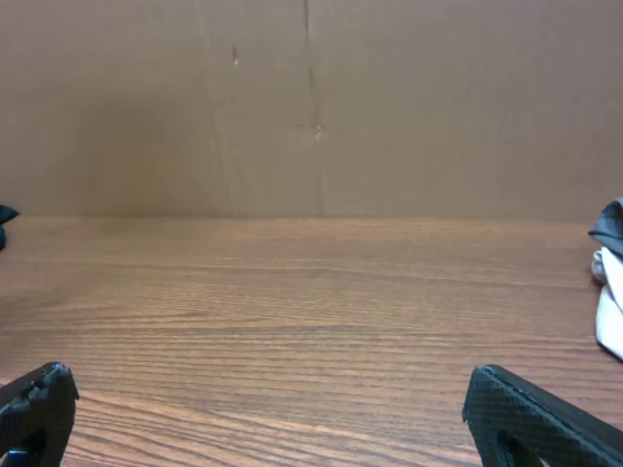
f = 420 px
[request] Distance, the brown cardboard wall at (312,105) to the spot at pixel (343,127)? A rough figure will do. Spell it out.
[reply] Five centimetres.
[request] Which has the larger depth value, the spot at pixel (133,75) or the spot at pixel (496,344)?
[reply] The spot at pixel (133,75).
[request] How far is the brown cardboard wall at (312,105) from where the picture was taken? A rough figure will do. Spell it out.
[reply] Fifty-seven centimetres.
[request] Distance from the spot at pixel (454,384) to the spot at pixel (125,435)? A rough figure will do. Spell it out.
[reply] Twenty-six centimetres.
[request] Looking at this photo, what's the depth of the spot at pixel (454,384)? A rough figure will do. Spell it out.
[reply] Thirty-four centimetres.
